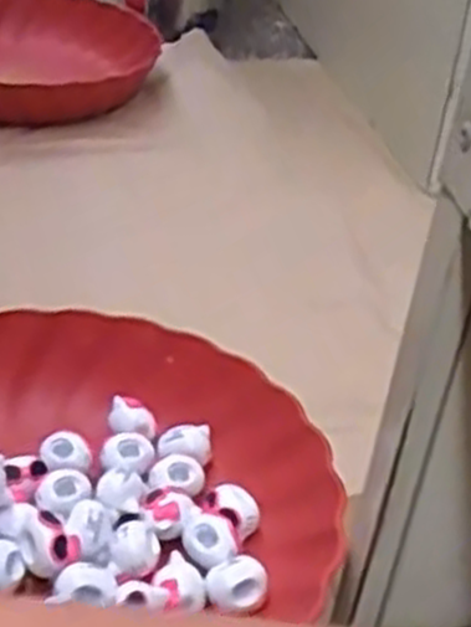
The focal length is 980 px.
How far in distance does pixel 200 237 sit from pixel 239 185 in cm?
5.6

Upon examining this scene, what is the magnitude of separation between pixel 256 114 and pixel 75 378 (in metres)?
0.394

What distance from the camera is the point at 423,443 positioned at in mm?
338

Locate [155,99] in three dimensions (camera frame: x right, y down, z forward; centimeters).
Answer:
(-7.4, -19.8, 89.5)

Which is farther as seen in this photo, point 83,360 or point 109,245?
point 109,245

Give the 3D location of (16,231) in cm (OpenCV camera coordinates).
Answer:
(-17.4, -6.5, 77.5)

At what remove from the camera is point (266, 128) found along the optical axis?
0.823 metres

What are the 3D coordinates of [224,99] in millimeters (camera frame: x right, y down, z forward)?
(-10, -194, 880)

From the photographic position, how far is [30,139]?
2.605 ft

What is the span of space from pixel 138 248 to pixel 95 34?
0.279 meters

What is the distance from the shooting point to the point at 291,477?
45.8 cm

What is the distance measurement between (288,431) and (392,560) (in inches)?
4.24

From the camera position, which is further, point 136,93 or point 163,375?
point 136,93

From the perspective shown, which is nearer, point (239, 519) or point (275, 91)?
point (239, 519)

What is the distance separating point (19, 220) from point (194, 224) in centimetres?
14.5

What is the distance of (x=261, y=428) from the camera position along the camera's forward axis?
19.06 inches

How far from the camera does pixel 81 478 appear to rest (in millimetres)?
454

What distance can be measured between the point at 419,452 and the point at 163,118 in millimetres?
584

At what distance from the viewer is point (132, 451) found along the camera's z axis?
0.472m

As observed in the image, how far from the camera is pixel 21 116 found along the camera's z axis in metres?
0.814

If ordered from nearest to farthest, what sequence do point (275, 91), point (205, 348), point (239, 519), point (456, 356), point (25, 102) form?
point (456, 356) < point (239, 519) < point (205, 348) < point (25, 102) < point (275, 91)

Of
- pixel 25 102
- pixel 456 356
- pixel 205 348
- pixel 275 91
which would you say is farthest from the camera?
pixel 275 91

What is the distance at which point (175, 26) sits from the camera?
1.040m
